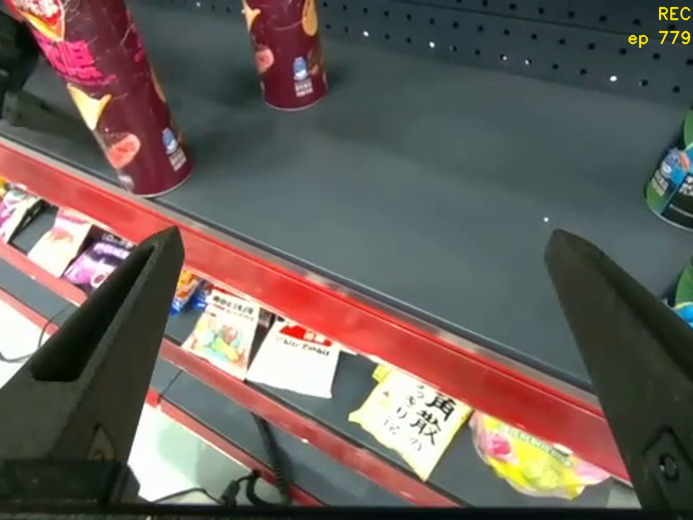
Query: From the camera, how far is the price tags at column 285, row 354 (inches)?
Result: approximately 28.5 in
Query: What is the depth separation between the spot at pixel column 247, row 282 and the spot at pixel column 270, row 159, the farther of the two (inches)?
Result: approximately 2.1 in
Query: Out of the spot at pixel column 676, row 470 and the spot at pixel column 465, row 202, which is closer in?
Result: the spot at pixel column 676, row 470
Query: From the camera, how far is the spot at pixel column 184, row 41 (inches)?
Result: approximately 22.6 in
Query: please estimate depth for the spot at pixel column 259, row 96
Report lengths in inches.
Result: approximately 18.7 in
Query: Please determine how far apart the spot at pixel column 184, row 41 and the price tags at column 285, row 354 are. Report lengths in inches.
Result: approximately 17.9 in
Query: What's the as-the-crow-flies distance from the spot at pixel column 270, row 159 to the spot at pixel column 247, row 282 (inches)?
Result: approximately 4.6 in
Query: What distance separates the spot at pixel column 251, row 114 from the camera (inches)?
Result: approximately 17.9 in
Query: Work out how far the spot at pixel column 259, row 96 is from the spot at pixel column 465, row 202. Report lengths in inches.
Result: approximately 9.6 in
